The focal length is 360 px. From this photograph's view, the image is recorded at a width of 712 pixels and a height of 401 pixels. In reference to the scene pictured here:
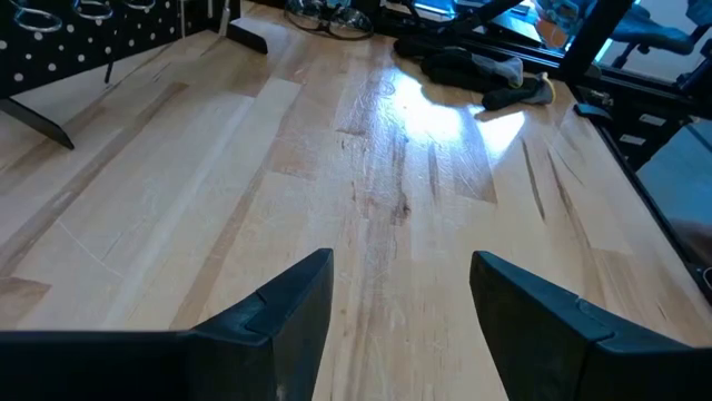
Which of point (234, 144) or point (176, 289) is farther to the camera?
point (234, 144)

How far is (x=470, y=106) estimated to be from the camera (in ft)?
1.567

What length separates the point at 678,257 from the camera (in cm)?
34.8

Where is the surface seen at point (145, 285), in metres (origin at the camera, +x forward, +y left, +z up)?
(0.222, 0.133, -0.051)

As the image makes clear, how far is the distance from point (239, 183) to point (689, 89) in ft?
2.546

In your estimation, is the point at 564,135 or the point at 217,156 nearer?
the point at 217,156

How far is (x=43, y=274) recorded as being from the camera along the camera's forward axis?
0.214 m

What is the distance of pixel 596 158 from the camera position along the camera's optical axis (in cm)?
45.2

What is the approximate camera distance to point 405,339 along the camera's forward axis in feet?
0.764

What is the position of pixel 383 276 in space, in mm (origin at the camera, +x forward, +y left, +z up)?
(264, -18, -53)

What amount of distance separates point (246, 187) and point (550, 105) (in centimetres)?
46.9

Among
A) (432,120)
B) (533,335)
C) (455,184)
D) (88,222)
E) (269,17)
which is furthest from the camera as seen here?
(269,17)

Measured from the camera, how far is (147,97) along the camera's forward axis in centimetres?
35.3

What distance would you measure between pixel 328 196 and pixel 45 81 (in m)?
0.273

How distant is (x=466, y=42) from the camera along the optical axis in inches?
23.05

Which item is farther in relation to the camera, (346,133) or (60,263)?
(346,133)

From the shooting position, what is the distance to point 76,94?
336 mm

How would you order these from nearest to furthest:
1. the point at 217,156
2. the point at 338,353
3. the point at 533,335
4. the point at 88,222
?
the point at 533,335 → the point at 338,353 → the point at 88,222 → the point at 217,156

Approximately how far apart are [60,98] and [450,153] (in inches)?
14.98

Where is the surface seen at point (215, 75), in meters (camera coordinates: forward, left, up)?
(0.407, 0.163, 0.147)

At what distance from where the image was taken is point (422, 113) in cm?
44.0

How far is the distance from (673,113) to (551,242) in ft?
1.685

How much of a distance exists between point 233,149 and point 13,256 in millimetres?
166
